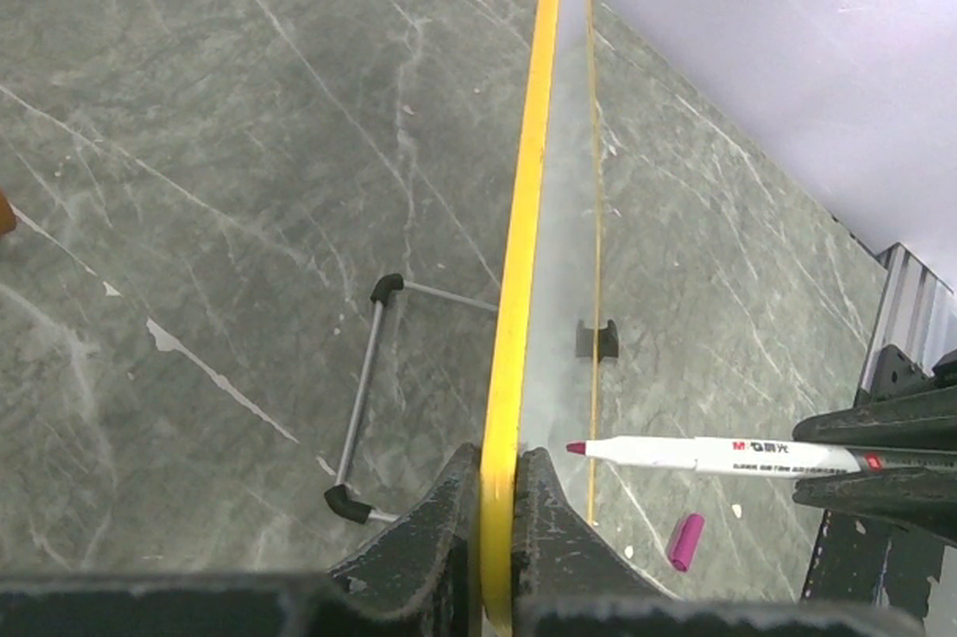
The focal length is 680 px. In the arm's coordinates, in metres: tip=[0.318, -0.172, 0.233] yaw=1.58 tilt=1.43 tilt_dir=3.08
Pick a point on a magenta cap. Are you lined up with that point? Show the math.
Magenta cap: pixel (682, 546)
Spot straight below the gripper: (507, 461)
Offset right in the image ≈ 0.229 m
Offset up in the image ≈ 0.074 m (as if seen from straight overhead; perspective puts the point's pixel below the landing spot)
Image right, in the arm's axes = (cos(yaw), sin(yaw)) = (cos(1.58), sin(1.58)) = (-0.009, 1.000)
Image up, in the arm's axes = (-sin(yaw), cos(yaw)) = (-1.000, -0.009)
Move = offset right × image right + offset up × image up = 0.229 × (-0.009, 1.000) + 0.074 × (-1.000, -0.009) = (-0.076, 0.228) m
New position = tip + move = (0.318, -0.172) + (-0.076, 0.228) = (0.242, 0.056) m
Length of the move = √((-0.076)² + 0.228²) = 0.240 m
Lined up (within 0.02 m)? 0.240 ≥ 0.02, so no
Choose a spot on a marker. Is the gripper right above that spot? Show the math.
Marker: pixel (789, 460)
Spot straight below the gripper: (507, 461)
Offset right in the image ≈ 0.078 m
Offset up in the image ≈ 0.014 m
Image right, in the arm's axes = (cos(yaw), sin(yaw)) = (cos(1.58), sin(1.58)) = (-0.009, 1.000)
Image up, in the arm's axes = (-sin(yaw), cos(yaw)) = (-1.000, -0.009)
Move = offset right × image right + offset up × image up = 0.078 × (-0.009, 1.000) + 0.014 × (-1.000, -0.009) = (-0.015, 0.078) m
New position = tip + move = (0.318, -0.172) + (-0.015, 0.078) = (0.303, -0.094) m
Length of the move = √((-0.015)² + 0.078²) = 0.079 m
Lined up (within 0.02 m)? 0.079 ≥ 0.02, so no
